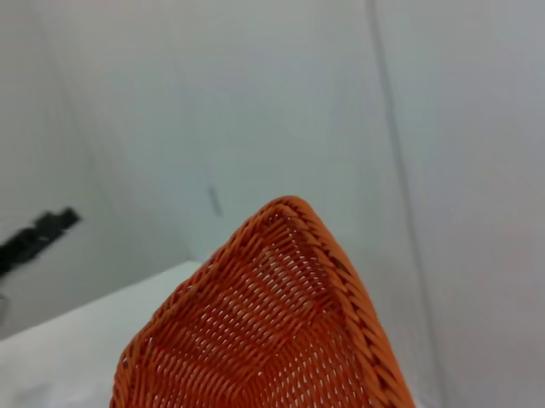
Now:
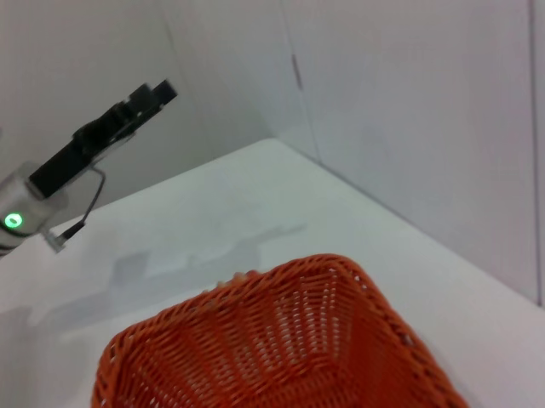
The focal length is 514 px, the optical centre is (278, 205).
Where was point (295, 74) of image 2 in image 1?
[208, 199]
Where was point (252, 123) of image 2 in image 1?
[167, 245]
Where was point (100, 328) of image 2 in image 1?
out of view
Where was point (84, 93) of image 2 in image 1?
out of view
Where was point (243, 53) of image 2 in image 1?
[158, 179]
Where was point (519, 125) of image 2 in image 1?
[398, 245]
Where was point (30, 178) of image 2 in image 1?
out of view
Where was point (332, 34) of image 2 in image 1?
[240, 165]
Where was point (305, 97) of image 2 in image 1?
[217, 220]
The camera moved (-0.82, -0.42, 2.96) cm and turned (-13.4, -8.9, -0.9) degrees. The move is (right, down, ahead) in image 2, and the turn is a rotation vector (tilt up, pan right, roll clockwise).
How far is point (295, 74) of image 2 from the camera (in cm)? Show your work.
In image 1: (208, 199)
Lens distortion: small
Without the rotation = (208, 199) rotated by (13.4, 8.9, 0.9) degrees = (289, 76)
Parallax in x = 289 - 295 = -6 px, too small to triangulate
Estimated depth ≈ 70.2 cm
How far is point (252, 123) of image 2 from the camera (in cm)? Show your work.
In image 1: (167, 245)
Lens distortion: small
Without the rotation = (167, 245) rotated by (13.4, 8.9, 0.9) degrees = (249, 123)
Parallax in x = 249 - 252 = -3 px, too small to triangulate
Estimated depth ≈ 100.6 cm
